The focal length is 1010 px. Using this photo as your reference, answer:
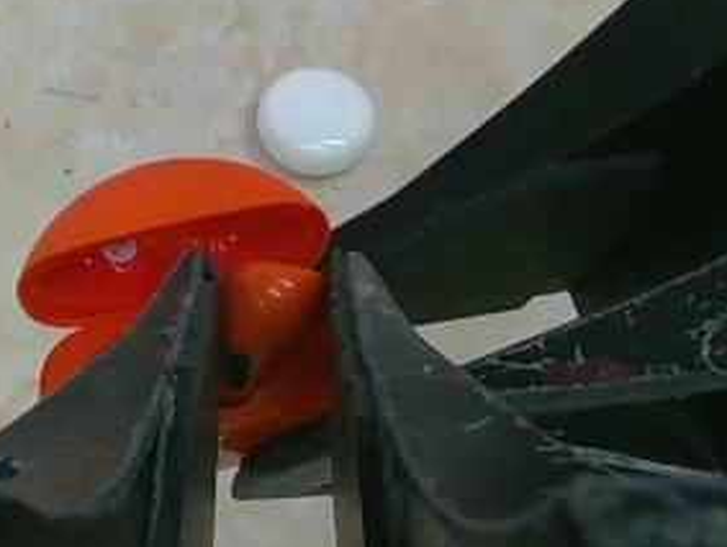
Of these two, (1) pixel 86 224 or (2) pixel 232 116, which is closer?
(1) pixel 86 224

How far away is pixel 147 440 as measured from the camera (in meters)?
0.082

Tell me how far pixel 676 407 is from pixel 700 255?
32 mm

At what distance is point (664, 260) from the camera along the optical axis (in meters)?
0.180

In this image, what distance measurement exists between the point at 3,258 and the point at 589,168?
0.275 m

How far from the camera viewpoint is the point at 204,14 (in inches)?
17.57

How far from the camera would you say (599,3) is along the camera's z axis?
0.488 metres

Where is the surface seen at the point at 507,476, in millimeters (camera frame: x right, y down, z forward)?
(10, 14, 75)

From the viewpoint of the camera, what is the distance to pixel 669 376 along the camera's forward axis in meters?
0.140

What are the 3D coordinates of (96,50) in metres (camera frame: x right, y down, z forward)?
(-0.118, -0.098, 0.427)

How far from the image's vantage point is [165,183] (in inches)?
5.81

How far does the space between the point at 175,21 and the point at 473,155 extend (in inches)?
12.29

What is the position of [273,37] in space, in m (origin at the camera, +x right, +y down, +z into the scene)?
(-0.041, -0.107, 0.446)

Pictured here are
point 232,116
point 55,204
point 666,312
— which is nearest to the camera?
point 666,312

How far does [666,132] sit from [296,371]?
67 mm

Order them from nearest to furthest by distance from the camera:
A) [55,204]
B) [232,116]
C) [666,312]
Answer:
1. [666,312]
2. [55,204]
3. [232,116]

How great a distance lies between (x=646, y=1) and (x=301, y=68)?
11.86 inches

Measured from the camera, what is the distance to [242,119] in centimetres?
42.2

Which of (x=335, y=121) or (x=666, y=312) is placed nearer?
(x=666, y=312)

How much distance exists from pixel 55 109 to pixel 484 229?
291 mm

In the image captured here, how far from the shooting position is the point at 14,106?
1.331 feet

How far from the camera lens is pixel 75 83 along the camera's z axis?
41.6 centimetres

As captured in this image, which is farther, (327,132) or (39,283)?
(327,132)
